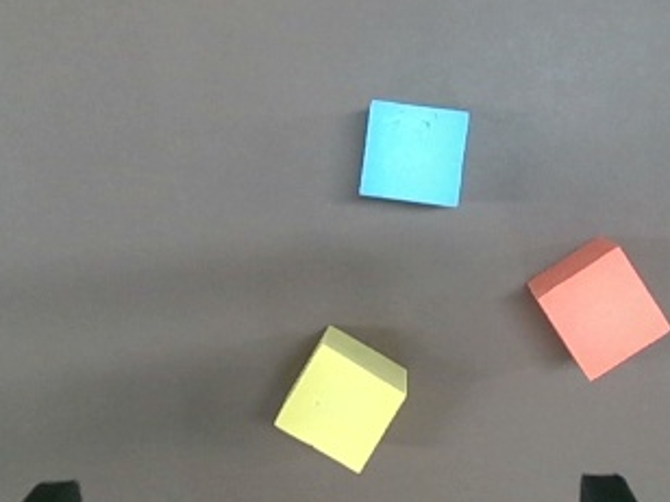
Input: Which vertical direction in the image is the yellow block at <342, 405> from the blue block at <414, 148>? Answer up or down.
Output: down
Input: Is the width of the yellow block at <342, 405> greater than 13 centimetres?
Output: No
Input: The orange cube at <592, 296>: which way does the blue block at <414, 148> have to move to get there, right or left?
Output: right
